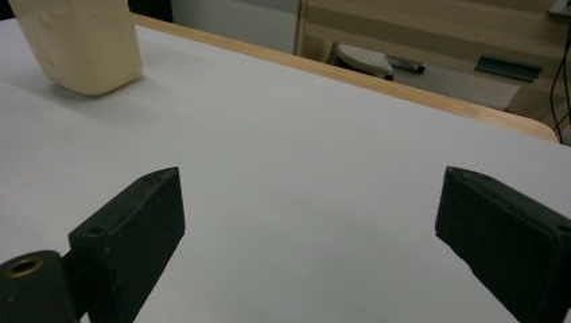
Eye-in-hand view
### Please report the distance between the lens and point [551, 296]. [metres] Leave out the unit.
0.06

### From the viewpoint of this shot, is point [480, 86] under 5 metres away?
Yes.

### Estimate depth: point [212, 296]. [metres] Leave out the unit.
0.17

### Let me know the depth of point [453, 62]. [metres] Leave out the unit.
1.24

### how far apart point [366, 191] and point [453, 62]
[metres] Leave out the unit.
1.28

### Judging by depth only, is point [292, 46] nearer to the viewer than point [366, 191]?
No.

### Let me check the distance from point [480, 86] to point [212, 296]. [metres] Leave out the unit.
2.28

